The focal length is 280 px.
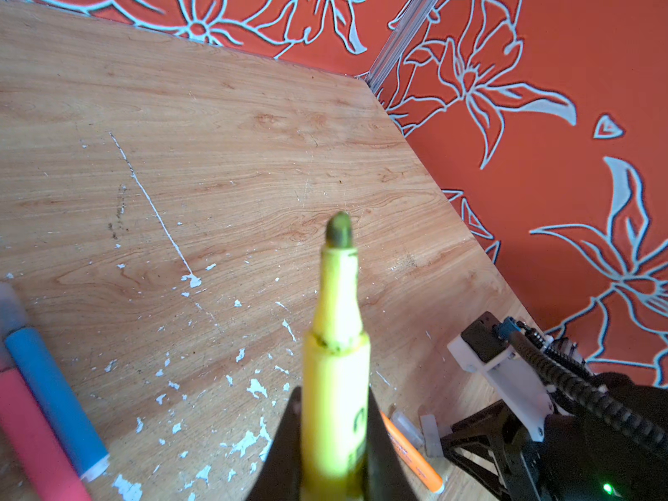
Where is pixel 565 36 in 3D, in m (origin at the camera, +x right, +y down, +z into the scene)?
(0.408, -0.355, 0.498)

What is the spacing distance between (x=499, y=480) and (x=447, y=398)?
91 mm

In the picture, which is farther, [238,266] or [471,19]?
[471,19]

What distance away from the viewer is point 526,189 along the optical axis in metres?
0.592

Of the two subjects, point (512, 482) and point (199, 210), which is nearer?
point (512, 482)

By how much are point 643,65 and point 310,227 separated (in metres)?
0.576

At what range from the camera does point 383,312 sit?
1.200 feet

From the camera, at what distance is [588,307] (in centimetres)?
56.9

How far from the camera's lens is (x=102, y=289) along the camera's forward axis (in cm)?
21.9

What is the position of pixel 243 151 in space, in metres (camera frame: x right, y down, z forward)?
(-0.122, -0.125, 0.369)

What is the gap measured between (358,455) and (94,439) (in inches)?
7.89

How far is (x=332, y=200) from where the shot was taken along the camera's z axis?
418 mm

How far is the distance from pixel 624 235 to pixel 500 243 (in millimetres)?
193

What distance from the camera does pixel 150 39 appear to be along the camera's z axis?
0.377 m

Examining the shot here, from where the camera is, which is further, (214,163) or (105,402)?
(214,163)

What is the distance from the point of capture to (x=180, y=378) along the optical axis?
8.66 inches

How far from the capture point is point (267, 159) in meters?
0.386

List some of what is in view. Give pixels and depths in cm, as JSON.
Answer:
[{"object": "pink pen", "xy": [26, 429], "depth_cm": 16.0}, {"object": "yellow pen", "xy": [336, 338], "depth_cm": 5.8}]
